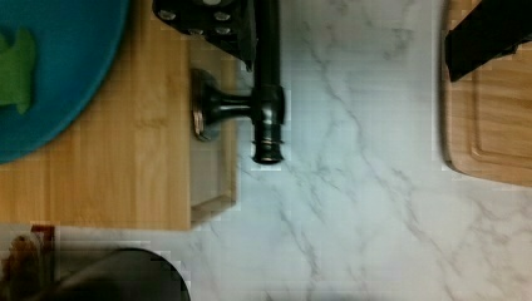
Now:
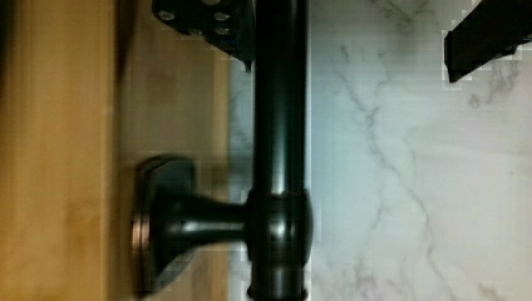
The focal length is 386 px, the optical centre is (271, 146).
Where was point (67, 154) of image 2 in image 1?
[168, 53]
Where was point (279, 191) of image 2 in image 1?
[267, 84]
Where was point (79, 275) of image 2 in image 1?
[173, 108]
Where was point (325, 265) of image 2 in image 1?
[297, 161]
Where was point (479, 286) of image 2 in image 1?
[392, 169]
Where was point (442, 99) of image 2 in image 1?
[367, 55]
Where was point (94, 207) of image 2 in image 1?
[181, 76]
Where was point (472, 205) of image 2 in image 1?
[386, 118]
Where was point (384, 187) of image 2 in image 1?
[333, 110]
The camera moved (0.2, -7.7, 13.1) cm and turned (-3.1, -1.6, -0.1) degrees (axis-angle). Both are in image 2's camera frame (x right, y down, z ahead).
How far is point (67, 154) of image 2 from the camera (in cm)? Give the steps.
Same point in image 1: (168, 53)
Lens distortion: small
Corrected for the turn = (168, 53) rotated by (3.1, 1.6, 0.1) degrees = (178, 31)
Disparity in y = 31 - 154 = -123 px
Pixels from centre = 31 - 146 = -115 px
Depth = (focal length · move down - pixels from centre · move ahead) / disparity = (386 · (-7.7) - (-115) · 13.1) / (-123) = (-2972.2 - (-1506.5)) / (-123) = -1465.7 / (-123) = 11.9 cm
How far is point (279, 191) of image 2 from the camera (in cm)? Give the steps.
Same point in image 1: (267, 84)
Lens distortion: small
Corrected for the turn = (267, 84) rotated by (3.1, 1.6, 0.1) degrees = (278, 62)
Disparity in y = 62 - 191 = -129 px
Pixels from centre = 62 - 146 = -84 px
Depth = (focal length · move down - pixels from centre · move ahead) / disparity = (386 · (-7.7) - (-84) · 13.1) / (-129) = (-2972.2 - (-1100.4)) / (-129) = -1871.8 / (-129) = 14.5 cm
